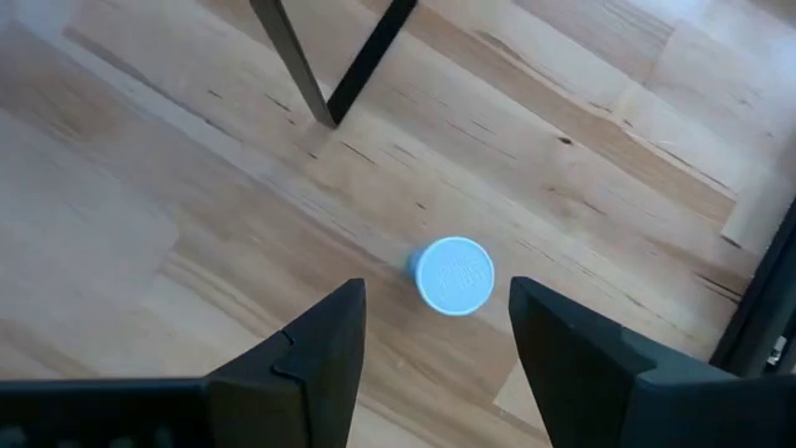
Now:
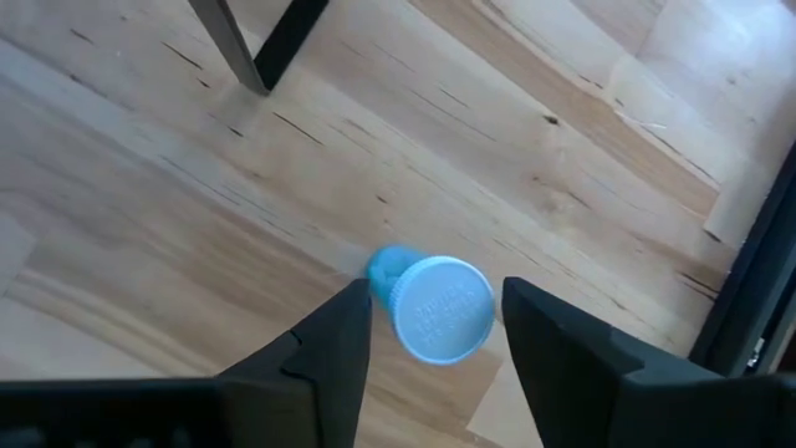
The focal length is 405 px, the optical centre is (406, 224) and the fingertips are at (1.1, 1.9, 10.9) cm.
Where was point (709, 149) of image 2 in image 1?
[723, 163]
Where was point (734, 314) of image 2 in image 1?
[754, 315]
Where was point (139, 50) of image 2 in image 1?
[249, 100]
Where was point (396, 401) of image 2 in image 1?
[433, 373]
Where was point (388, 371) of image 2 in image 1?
[426, 347]
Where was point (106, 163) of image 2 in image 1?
[225, 179]
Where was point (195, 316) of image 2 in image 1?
[281, 293]
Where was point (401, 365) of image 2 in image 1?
[436, 342]
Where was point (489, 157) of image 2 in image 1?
[510, 172]
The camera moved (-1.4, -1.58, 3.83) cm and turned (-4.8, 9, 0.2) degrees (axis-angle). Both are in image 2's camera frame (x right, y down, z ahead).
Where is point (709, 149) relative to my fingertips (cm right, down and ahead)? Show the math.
Match in image 1: (723, 163)
Lens distortion: small
With the camera's turn undone = (723, 163) rotated by (4.8, -9, -0.2) degrees = (635, 135)
Disparity in x = 635 − 709 = -74 px
Pixels from centre = 635 − 406 = 229 px
Depth = (focal length × move right − pixels from centre × move ahead) ÷ disparity = (405 × (-1.4) − 229 × 3.83) ÷ (-74) = (-567 − 877.07) ÷ (-74) = -1444.07 ÷ (-74) = 19.5 cm
Right of the camera ≈ 14.8 cm
Down from the camera ≈ -3.7 cm
Offset = (right, down, depth) − fingertips = (14.8, -3.7, 19.5) − (1.1, 1.9, 10.9) = (13.7, -5.6, 8.6) cm
Between the fingers? no
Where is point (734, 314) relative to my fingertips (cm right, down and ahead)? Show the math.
Match in image 1: (754, 315)
Lens distortion: small
With the camera's turn undone = (754, 315) rotated by (4.8, -9, -0.2) degrees = (652, 271)
Disparity in x = 652 − 734 = -82 px
Pixels from centre = 652 − 406 = 246 px
Depth = (focal length × move right − pixels from centre × move ahead) ÷ disparity = (405 × (-1.4) − 246 × 3.83) ÷ (-82) = (-567 − 942.18) ÷ (-82) = -1509.18 ÷ (-82) = 18.4 cm
Right of the camera ≈ 15.1 cm
Down from the camera ≈ 4.1 cm
Offset = (right, down, depth) − fingertips = (15.1, 4.1, 18.4) − (1.1, 1.9, 10.9) = (14.0, 2.2, 7.5) cm
Between the fingers? no
